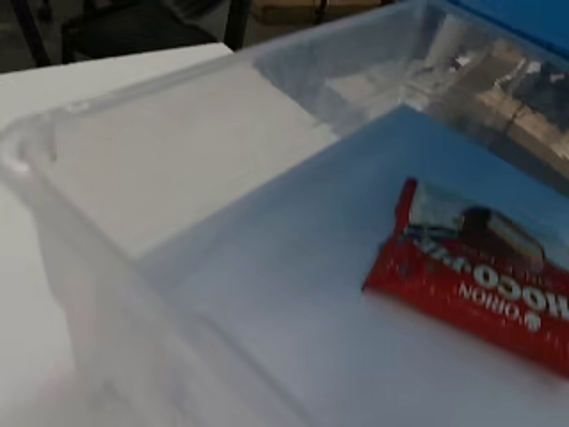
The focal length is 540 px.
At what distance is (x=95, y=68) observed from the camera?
603 mm

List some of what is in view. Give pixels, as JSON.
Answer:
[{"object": "red snack packet", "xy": [470, 274]}]
